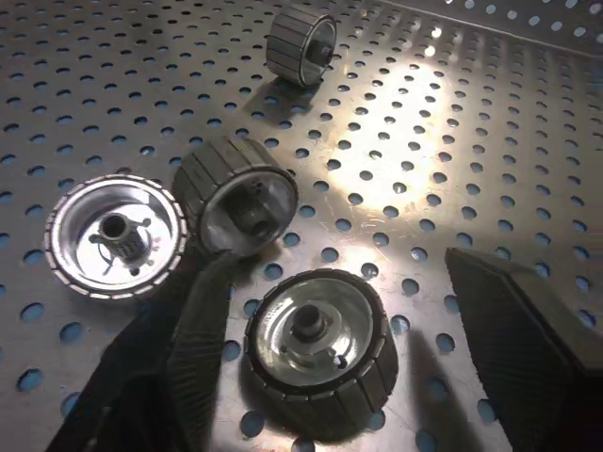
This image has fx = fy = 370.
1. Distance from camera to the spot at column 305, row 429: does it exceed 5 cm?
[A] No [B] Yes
B
